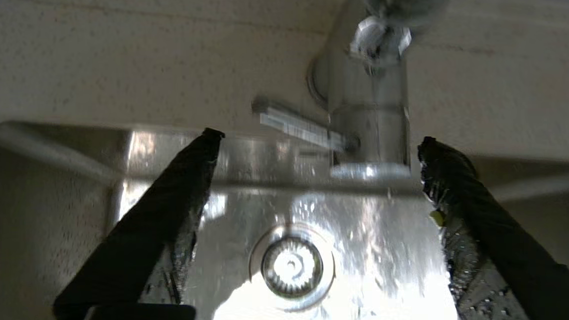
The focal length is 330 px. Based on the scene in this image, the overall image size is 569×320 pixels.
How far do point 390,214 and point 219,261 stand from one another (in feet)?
0.795

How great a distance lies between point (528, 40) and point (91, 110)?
34.9 cm

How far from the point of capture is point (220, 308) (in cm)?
41.5

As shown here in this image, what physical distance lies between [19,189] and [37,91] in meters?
0.089

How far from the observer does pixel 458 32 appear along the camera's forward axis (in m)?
0.266

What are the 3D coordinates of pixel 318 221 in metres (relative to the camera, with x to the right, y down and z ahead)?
(0.046, 0.085, 0.444)

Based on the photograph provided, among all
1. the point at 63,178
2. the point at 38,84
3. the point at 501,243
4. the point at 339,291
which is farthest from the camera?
the point at 339,291

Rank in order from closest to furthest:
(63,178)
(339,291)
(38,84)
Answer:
(38,84)
(63,178)
(339,291)

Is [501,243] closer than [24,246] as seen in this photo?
Yes

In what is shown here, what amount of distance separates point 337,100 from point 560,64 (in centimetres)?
23.6

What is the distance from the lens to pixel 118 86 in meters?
0.237

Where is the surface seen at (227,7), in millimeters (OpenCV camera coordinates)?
(-42, -112, 244)

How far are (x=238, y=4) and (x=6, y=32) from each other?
165 mm

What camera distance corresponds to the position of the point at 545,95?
27.6cm

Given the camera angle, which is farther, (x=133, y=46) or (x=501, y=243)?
(x=133, y=46)

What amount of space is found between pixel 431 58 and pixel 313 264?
0.290m

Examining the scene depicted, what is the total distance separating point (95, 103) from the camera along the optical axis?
234 mm

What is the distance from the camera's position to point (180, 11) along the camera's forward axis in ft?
0.789

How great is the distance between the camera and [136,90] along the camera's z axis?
23.9 centimetres

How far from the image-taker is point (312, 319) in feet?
1.383

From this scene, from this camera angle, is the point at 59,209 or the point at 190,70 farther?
the point at 59,209

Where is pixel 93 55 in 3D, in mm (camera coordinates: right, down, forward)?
(-139, -76, 239)

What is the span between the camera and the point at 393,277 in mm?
437
